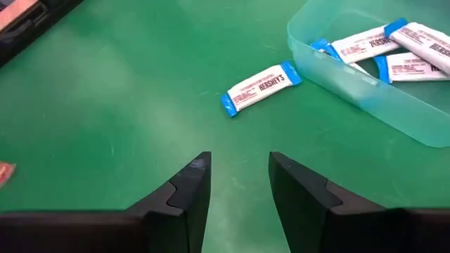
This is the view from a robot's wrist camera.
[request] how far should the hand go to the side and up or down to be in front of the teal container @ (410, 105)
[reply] Shift it 5 inches right and 0 inches up.
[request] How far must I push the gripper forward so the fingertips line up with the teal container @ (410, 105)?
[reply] Roughly 3 inches ahead of the tips.
